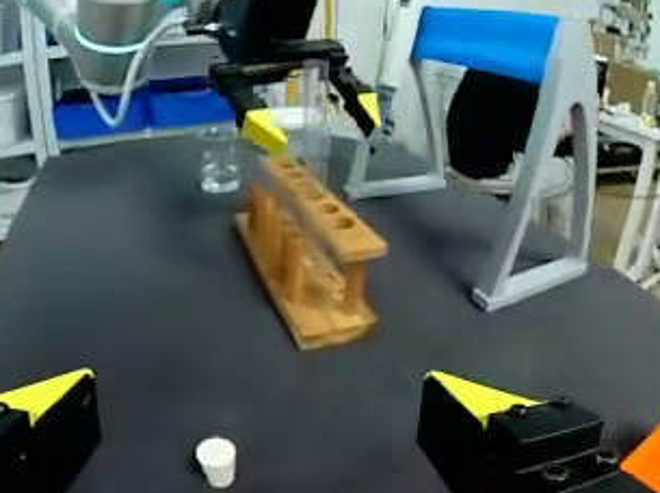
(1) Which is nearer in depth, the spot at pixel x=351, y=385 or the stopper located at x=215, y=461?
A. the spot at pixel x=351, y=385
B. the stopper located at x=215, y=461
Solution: B
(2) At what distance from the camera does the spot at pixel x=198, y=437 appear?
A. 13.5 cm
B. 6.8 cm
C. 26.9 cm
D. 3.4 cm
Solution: C
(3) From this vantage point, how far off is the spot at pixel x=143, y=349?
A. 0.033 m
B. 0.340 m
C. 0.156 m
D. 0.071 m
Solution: B
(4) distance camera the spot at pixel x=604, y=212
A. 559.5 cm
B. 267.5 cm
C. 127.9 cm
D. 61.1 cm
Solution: B
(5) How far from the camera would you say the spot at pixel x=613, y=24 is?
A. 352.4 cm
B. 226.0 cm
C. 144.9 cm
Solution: A
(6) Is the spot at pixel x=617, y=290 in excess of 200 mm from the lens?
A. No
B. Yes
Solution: B
